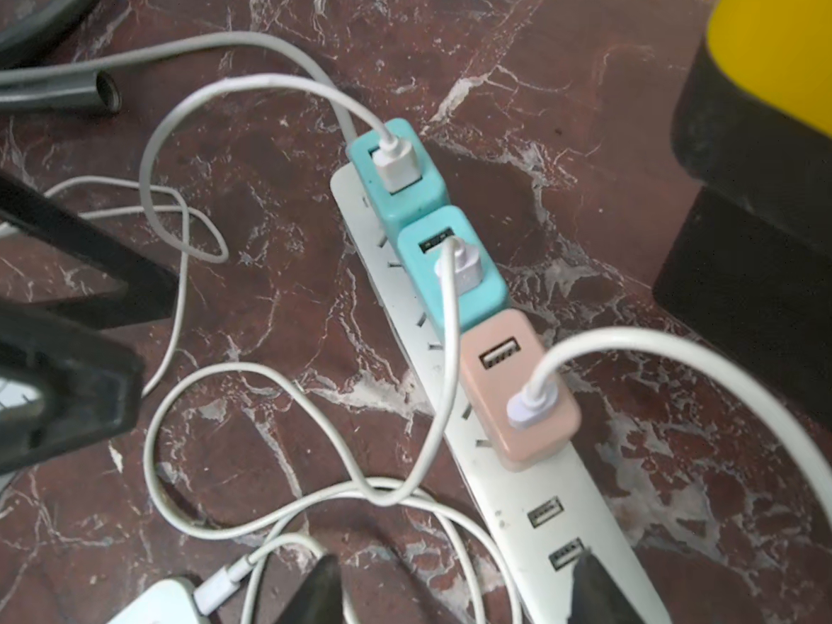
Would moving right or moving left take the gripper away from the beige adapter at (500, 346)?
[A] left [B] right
A
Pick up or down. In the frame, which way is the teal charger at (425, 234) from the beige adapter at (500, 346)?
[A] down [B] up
B
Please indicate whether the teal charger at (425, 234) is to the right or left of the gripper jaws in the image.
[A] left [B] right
A
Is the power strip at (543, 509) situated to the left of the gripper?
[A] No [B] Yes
A
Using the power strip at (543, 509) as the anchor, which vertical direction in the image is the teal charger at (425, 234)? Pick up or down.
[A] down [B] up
B
